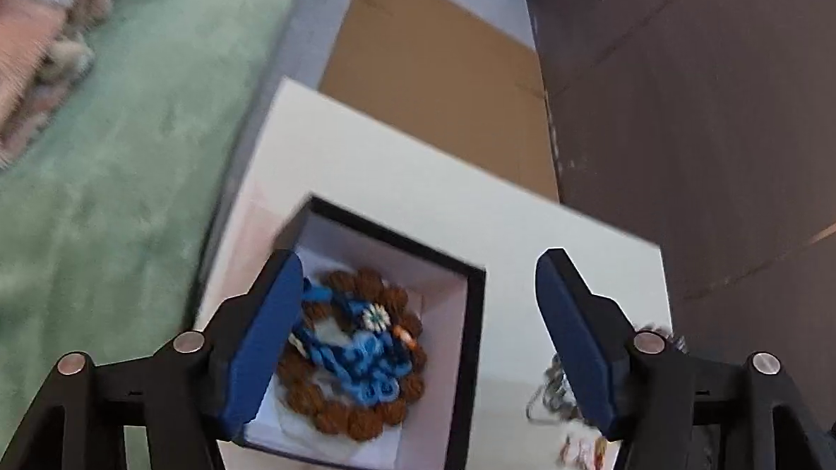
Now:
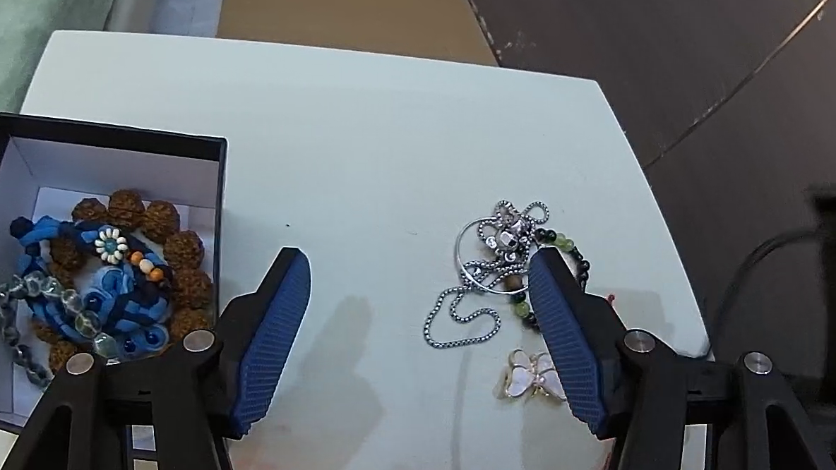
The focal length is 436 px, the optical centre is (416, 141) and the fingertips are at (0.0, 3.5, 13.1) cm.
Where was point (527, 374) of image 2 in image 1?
[575, 449]
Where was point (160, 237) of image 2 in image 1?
[394, 313]
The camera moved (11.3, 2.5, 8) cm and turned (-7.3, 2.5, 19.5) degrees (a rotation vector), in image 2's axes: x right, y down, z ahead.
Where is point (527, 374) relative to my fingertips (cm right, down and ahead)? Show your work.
Match in image 1: (575, 449)
Lens distortion: too large to triangulate
Depth ≈ 19.4 cm
Right of the camera ≈ 5.6 cm
Down from the camera ≈ 11.8 cm
Offset = (right, down, depth) − fingertips = (5.6, 11.8, 19.4) − (0.0, 3.5, 13.1) = (5.6, 8.3, 6.3) cm
Between the fingers? no
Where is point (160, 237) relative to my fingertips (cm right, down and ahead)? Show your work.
Match in image 1: (394, 313)
Lens distortion: too large to triangulate
Depth ≈ 15.8 cm
Right of the camera ≈ -10.8 cm
Down from the camera ≈ 4.0 cm
Offset = (right, down, depth) − fingertips = (-10.8, 4.0, 15.8) − (0.0, 3.5, 13.1) = (-10.8, 0.5, 2.7) cm
Between the fingers? no
